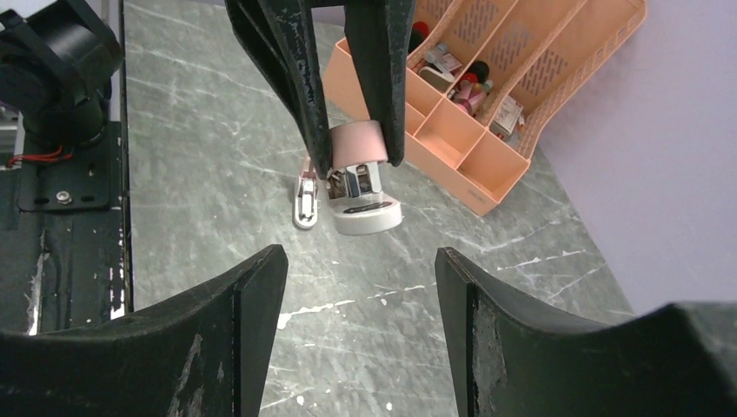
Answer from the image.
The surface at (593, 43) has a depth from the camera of 64.2 cm.
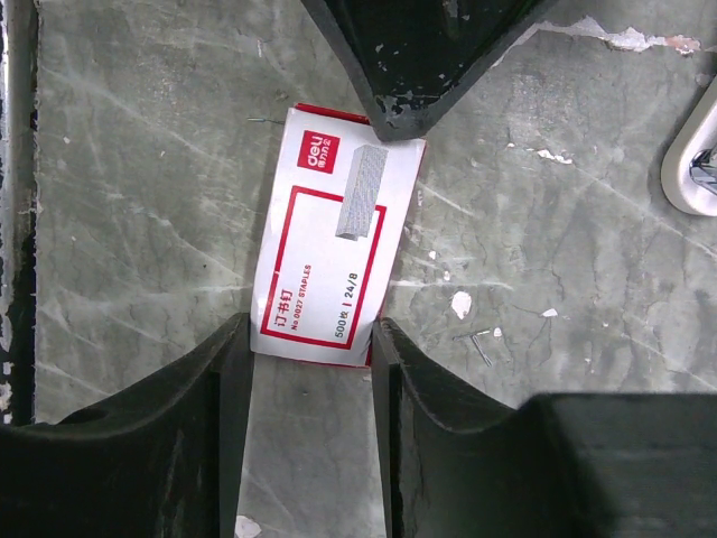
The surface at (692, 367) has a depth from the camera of 16.5 cm.
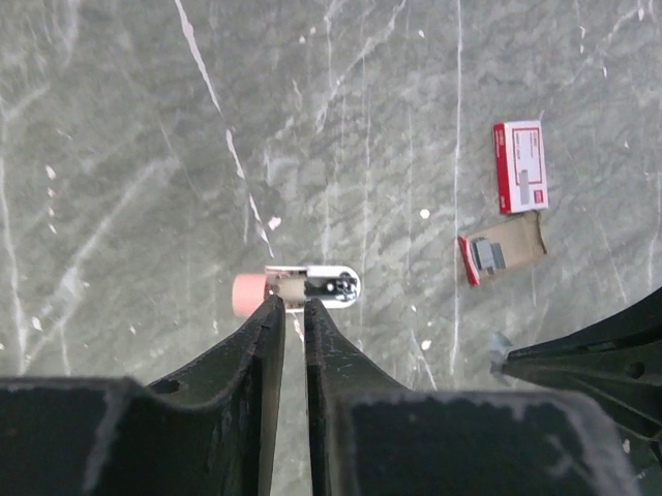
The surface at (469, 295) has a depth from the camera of 34.0 cm.
